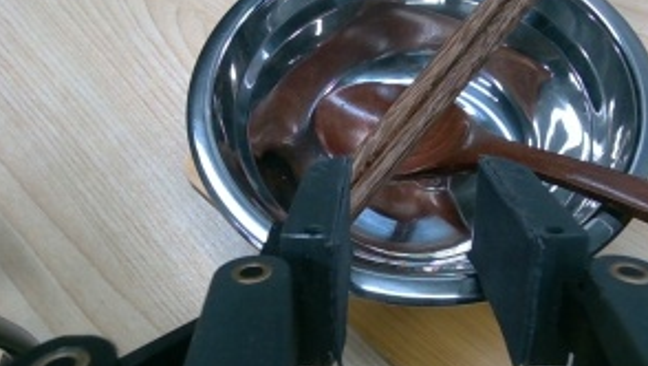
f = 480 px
Seen from the camera, point x=164, y=16 lies at a depth of 0.24m.
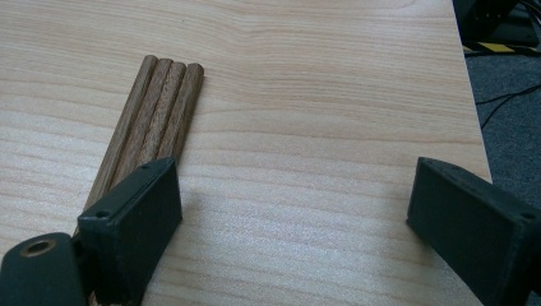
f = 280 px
Seen from the camera, point x=120, y=19 lies at a depth of 0.15m.
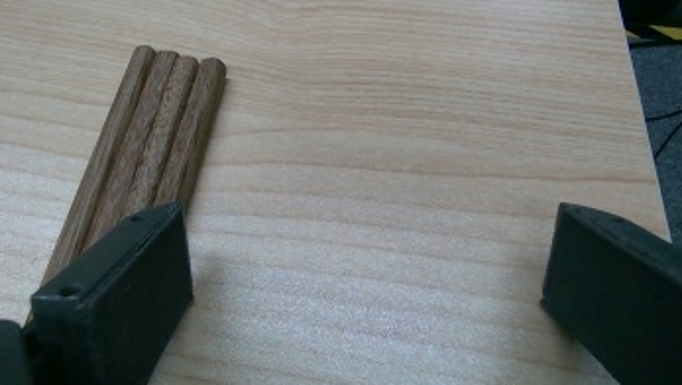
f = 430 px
Seen from the camera, point x=248, y=118 lies at a depth of 0.12m.
